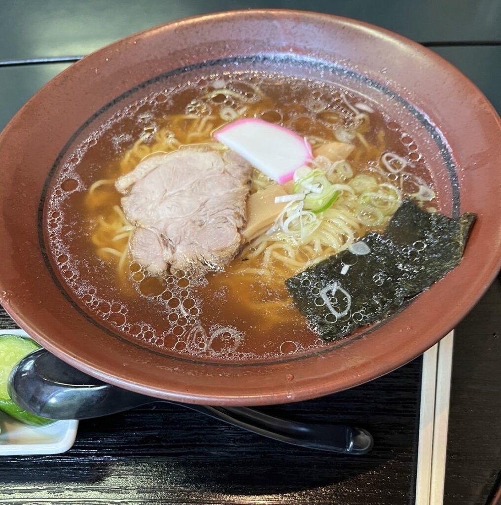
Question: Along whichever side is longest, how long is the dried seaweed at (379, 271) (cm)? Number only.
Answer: 7.8

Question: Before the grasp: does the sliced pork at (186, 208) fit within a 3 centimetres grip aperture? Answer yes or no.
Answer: no

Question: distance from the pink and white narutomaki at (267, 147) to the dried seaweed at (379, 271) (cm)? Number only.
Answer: 8.3

